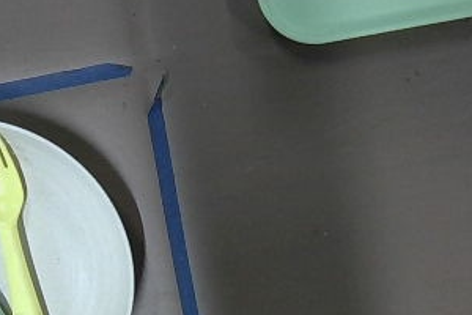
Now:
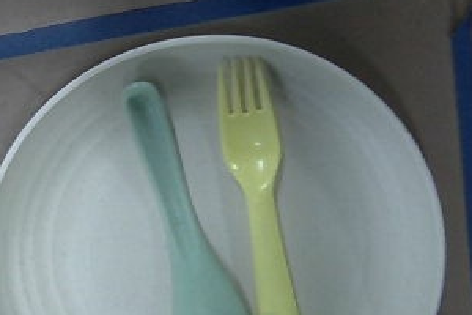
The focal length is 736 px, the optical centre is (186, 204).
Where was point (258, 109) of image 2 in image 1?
[5, 167]
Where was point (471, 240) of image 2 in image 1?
[175, 262]
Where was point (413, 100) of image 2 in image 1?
[122, 160]
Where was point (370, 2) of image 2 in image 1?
[85, 92]
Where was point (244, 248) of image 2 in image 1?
[9, 266]
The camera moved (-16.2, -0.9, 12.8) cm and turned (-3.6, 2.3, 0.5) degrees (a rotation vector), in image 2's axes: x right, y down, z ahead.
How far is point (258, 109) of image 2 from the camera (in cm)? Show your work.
Match in image 1: (5, 167)
Lens distortion: small
Corrected for the turn = (5, 167) rotated by (3.6, -2.3, -0.5) degrees = (-28, 122)
Disparity in x = -28 - 258 = -286 px
Pixels from centre = -28 - 186 = -214 px
Depth = (focal length * move right - pixels from centre * move ahead) / disparity = (736 * (-16.2) - (-214) * 12.8) / (-286) = (-11923.2 - (-2739.2)) / (-286) = -9184 / (-286) = 32.1 cm
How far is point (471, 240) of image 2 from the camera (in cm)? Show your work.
Match in image 1: (175, 262)
Lens distortion: small
Corrected for the turn = (175, 262) rotated by (3.6, -2.3, -0.5) degrees = (146, 216)
Disparity in x = 146 - 471 = -325 px
Pixels from centre = 146 - 186 = -40 px
Depth = (focal length * move right - pixels from centre * move ahead) / disparity = (736 * (-16.2) - (-40) * 12.8) / (-325) = (-11923.2 - (-512)) / (-325) = -11411.2 / (-325) = 35.1 cm
